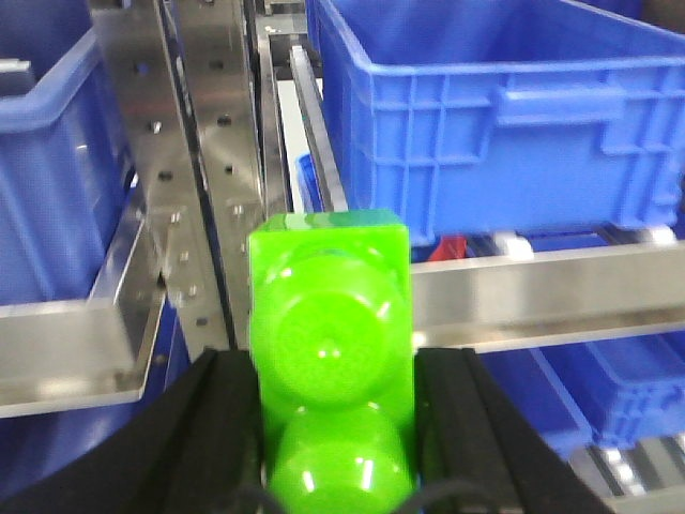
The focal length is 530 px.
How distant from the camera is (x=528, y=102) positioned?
16.23 inches

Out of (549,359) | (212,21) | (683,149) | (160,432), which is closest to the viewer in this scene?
(160,432)

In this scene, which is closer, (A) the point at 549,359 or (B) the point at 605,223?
(B) the point at 605,223

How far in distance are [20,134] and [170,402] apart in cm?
32.8

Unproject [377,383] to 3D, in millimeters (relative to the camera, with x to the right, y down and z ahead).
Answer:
(9, 28, 101)

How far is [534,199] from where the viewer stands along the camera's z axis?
49.1 cm

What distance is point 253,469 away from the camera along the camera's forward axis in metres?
0.091

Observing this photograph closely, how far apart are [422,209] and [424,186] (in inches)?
0.91

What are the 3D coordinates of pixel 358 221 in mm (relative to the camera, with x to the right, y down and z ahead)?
(6, -3, 113)

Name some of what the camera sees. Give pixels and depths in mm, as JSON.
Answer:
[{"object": "green two-stud brick", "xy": [325, 299], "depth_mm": 97}]

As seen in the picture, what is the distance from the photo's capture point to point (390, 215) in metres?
0.113

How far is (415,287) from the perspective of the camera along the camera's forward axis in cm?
43.3

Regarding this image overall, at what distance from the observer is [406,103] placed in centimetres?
41.7

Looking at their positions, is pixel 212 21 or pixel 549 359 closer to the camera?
pixel 212 21

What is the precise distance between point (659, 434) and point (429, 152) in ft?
2.467

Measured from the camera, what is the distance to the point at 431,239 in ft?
1.613

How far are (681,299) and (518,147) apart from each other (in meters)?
0.206

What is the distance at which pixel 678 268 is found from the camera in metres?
0.462
